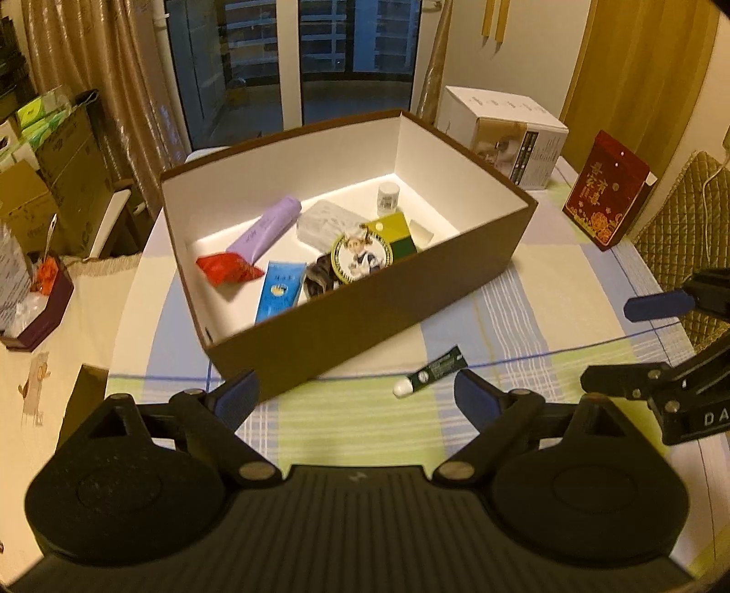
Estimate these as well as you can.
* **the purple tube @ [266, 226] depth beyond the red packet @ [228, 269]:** 2.3 in
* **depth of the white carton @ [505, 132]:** 16.4 in
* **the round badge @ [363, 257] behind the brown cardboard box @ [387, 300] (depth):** 2.9 in
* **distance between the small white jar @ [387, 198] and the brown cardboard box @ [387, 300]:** 7.3 in
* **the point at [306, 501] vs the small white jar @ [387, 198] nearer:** the point at [306, 501]
